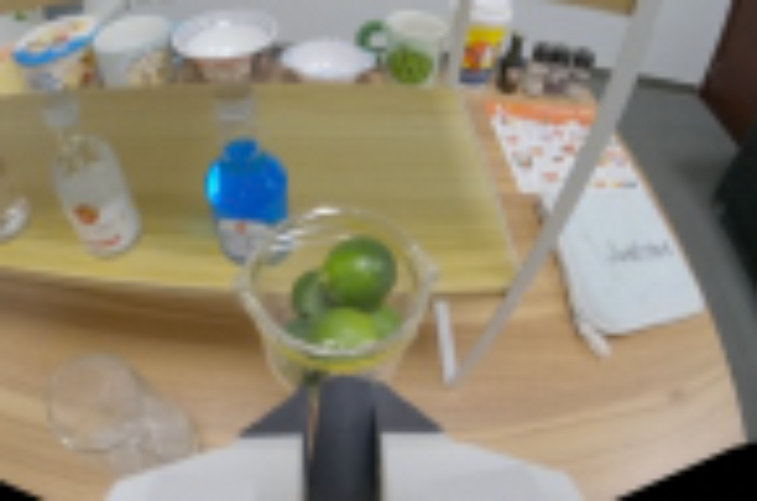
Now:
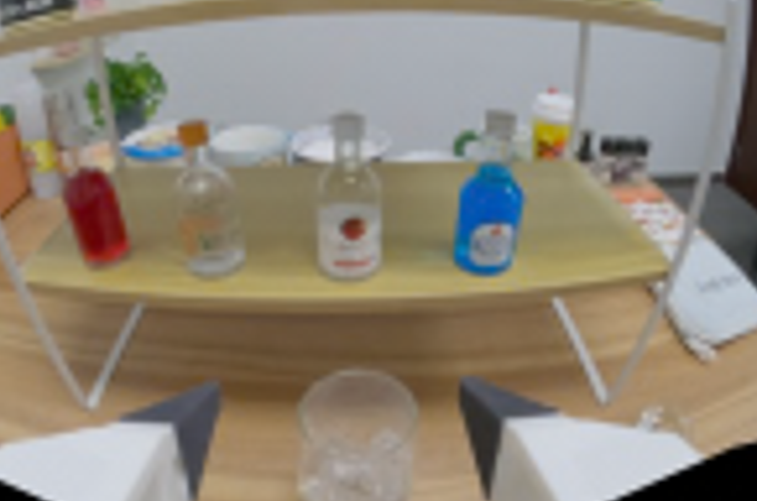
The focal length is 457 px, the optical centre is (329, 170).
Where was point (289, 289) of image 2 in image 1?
[52, 262]
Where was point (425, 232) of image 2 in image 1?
hidden
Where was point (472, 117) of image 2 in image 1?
out of view
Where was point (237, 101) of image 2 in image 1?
out of view
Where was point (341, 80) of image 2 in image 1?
out of view
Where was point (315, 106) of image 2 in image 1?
out of view
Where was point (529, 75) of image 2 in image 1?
out of view
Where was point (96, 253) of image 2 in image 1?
out of view
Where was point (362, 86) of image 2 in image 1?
out of view
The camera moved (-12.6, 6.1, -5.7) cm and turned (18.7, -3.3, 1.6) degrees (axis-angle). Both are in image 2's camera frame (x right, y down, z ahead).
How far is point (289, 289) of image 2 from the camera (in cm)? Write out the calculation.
Match in image 1: (52, 262)
Lens distortion: too large to triangulate
Depth by eye ≈ 26.8 cm
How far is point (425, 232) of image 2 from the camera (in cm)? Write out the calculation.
Match in image 1: hidden, so can't triangulate
Depth by eye ≈ 32.1 cm
